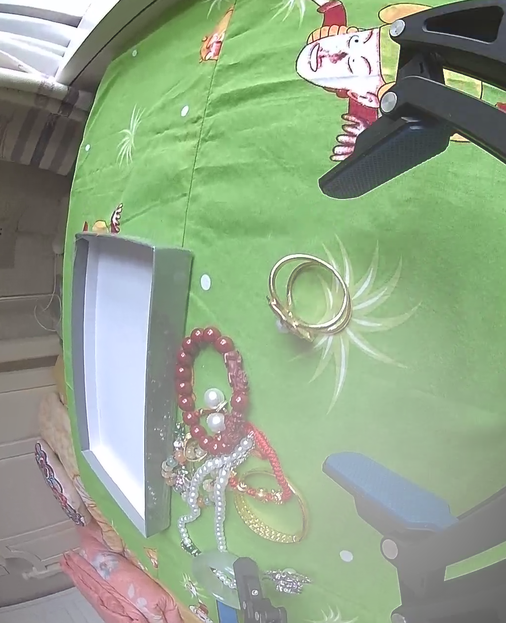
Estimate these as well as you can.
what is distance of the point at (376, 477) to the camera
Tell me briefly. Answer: Roughly 0.084 m from the viewpoint.
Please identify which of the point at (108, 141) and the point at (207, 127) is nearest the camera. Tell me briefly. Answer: Should be the point at (207, 127).
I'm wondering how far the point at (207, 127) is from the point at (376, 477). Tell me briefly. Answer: Best guess: 0.226 m.
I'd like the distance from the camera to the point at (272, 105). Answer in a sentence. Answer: Its depth is about 0.155 m.
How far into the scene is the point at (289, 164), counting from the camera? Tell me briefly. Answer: Depth: 0.153 m.
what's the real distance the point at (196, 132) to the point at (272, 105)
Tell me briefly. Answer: Somewhere around 0.068 m.
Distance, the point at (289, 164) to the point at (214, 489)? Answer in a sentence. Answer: My estimate is 0.217 m.
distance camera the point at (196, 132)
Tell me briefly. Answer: Approximately 0.195 m.
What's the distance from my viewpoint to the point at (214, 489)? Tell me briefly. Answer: Around 0.191 m.
